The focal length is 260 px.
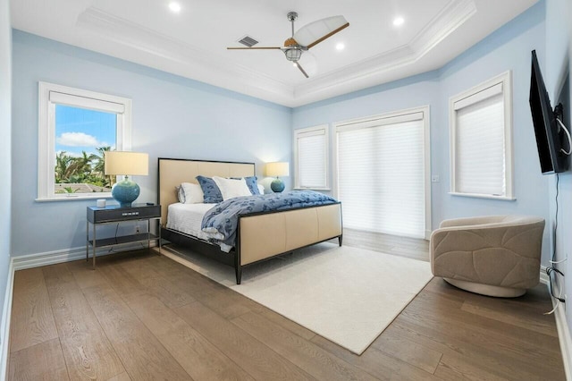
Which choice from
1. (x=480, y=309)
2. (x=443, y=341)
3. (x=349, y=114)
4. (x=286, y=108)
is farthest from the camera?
(x=286, y=108)

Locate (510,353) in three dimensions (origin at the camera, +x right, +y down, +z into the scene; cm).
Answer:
(134, 97, 154)

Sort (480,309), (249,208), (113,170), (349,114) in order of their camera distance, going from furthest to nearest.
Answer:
(349,114) → (113,170) → (249,208) → (480,309)

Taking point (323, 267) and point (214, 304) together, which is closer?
point (214, 304)

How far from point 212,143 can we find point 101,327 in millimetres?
3551

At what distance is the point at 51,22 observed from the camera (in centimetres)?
290

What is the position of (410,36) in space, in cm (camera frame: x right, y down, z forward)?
(175, -217, 363)

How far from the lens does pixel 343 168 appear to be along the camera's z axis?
5.57 m

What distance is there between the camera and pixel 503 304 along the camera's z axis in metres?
2.13

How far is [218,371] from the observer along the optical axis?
4.65ft

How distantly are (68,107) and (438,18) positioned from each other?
4.86 m

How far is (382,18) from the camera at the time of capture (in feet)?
10.5

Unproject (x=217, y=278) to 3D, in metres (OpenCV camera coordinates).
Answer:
(-0.73, 0.94, 2.77)

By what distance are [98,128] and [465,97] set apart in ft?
16.9

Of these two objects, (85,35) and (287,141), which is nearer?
(85,35)

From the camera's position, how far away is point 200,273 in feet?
9.63

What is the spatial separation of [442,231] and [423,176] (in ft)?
7.59

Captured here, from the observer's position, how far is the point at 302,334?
5.80ft

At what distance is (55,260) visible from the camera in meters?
3.23

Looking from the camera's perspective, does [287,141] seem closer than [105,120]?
No

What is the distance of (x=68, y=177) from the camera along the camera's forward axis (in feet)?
11.4

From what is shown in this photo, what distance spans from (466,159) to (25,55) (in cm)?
582

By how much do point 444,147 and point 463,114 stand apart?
0.54 metres
